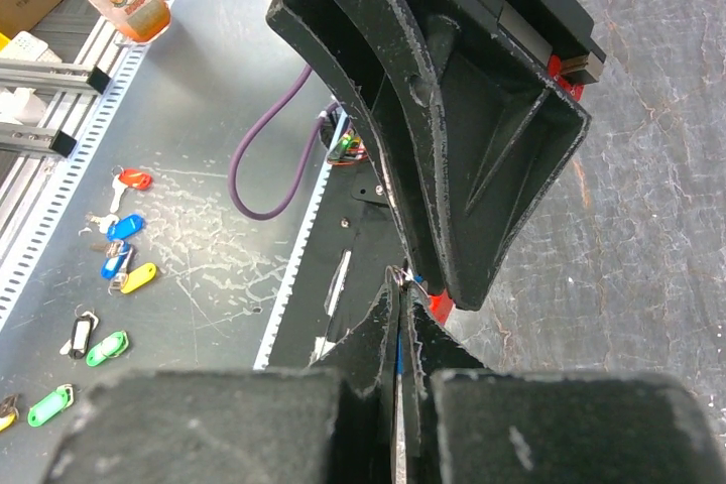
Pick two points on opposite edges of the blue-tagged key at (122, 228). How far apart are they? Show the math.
Real span ≈ 4.9 cm
Opposite edges: (107, 238), (142, 218)
Span in the image = sqrt((142 - 107)^2 + (238 - 218)^2) = 40 px
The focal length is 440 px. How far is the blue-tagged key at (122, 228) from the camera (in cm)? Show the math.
Depth = focal length * real span / span in the image = 440 * 4.9 / 40 = 53.9 cm
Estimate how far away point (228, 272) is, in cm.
48.9
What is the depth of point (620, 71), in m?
0.488
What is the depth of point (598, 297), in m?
0.411
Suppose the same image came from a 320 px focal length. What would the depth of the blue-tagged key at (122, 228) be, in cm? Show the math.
Depth = focal length * real span / span in the image = 320 * 4.9 / 40 = 39.2 cm
